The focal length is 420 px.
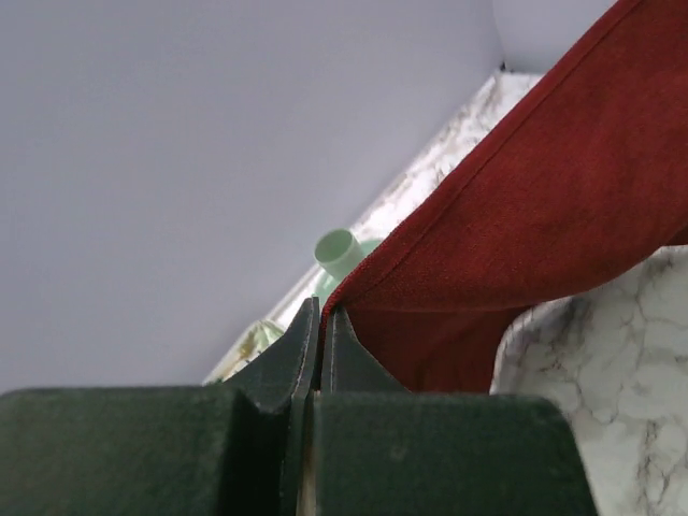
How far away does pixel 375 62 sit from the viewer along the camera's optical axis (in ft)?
2.61

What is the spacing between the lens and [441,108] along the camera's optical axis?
37.16 inches

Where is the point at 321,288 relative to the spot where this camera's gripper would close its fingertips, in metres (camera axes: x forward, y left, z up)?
(0.665, 0.042, -0.030)

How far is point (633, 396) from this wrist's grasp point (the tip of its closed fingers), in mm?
514

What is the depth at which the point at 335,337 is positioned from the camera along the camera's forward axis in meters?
0.11

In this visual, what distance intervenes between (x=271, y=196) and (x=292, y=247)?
0.12 metres

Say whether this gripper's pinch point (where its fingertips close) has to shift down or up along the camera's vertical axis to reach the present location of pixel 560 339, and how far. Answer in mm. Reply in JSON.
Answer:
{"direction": "down", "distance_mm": 86}

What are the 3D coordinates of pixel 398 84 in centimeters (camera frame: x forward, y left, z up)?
(84.7, -10.4, 36.1)

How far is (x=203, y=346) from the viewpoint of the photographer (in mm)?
804

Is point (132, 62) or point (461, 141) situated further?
point (461, 141)

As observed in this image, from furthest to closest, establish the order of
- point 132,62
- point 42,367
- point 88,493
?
1. point 42,367
2. point 132,62
3. point 88,493

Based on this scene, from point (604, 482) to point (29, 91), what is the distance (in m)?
0.81

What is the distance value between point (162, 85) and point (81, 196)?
193 millimetres

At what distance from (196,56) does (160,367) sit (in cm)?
52.8

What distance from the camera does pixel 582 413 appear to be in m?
0.51

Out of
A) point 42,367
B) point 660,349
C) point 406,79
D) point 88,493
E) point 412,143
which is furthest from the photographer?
point 412,143

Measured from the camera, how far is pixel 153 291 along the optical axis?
0.70 metres

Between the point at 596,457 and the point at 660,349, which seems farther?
the point at 660,349

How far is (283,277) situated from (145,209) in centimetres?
30.2

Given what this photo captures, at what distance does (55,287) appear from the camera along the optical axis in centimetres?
60.5

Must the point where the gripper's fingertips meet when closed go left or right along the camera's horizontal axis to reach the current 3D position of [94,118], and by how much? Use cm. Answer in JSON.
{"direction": "left", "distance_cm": 33.2}

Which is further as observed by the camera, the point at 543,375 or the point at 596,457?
the point at 543,375

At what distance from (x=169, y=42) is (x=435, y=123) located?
584 mm

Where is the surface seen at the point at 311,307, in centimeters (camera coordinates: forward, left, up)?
(13.9, 1.2, -1.5)

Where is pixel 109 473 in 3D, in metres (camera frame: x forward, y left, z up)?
(0.030, 0.017, -0.015)

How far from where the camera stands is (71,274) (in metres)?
0.61

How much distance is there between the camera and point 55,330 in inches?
24.70
